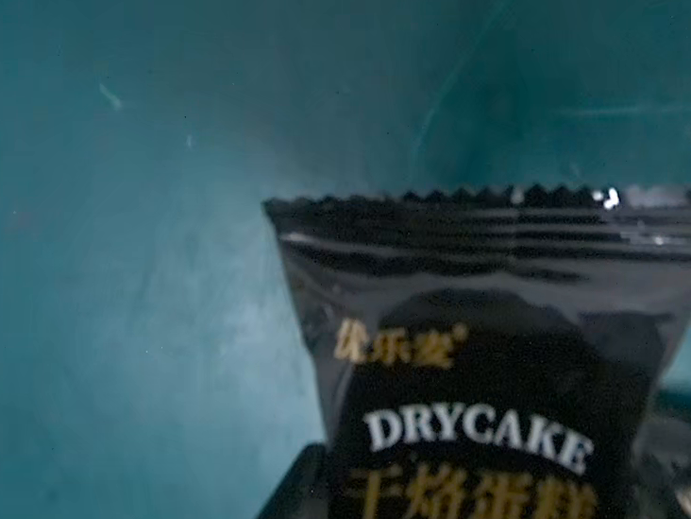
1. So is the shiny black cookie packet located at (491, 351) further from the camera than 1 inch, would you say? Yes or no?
Yes
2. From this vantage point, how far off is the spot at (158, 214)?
Roughly 5.8 inches
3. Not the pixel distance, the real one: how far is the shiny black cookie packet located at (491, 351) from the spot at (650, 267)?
Roughly 0.8 inches
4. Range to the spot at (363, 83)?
Roughly 5.1 inches
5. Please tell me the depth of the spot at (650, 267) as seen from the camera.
Roughly 2.7 inches
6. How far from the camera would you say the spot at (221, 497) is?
Roughly 6.6 inches
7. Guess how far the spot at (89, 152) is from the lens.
Roughly 5.7 inches
